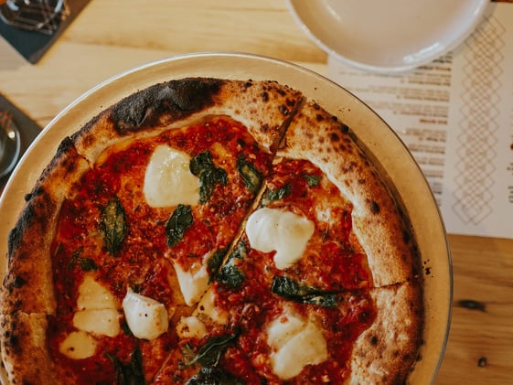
Question: How far away does the basil leaf at (302,293) sit from the point where this was shot?
[A] 13.9 inches
[B] 28.8 inches
Answer: B

Question: Where along the depth axis is the melted mozzarella blob at (294,345), counting from the camera?
[A] 61.2 inches
[B] 41.6 inches
[C] 28.3 inches
[D] 19.3 inches
Answer: C

Question: Can you tell whether the melted mozzarella blob at (294,345) is broader than 3 inches?
[A] Yes
[B] No
Answer: B

